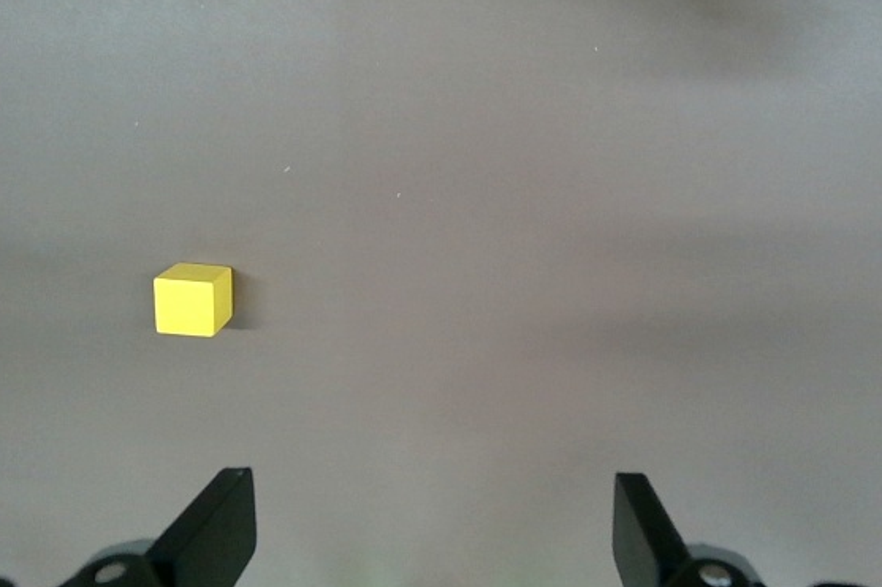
> Along the tool's pointing axis, how far past the tip is the yellow block? Use cm.
35.1 centimeters
> Horizontal alignment with the yellow block requires moving which way, left or right?
left
